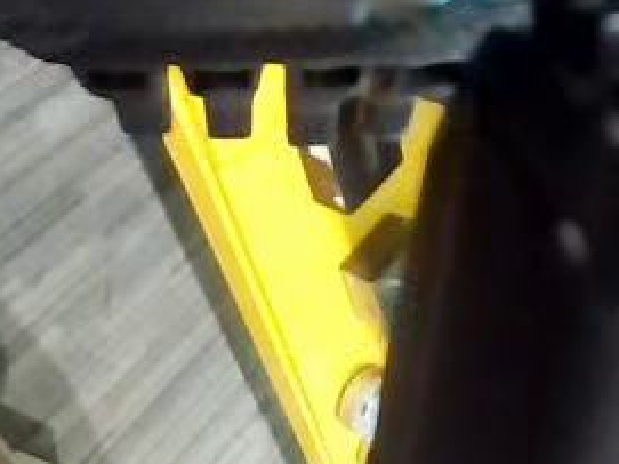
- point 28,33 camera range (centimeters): 5.9
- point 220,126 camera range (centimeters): 14.1
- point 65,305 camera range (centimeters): 93.1
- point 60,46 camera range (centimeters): 6.4
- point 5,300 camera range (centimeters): 85.4
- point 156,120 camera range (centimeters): 12.3
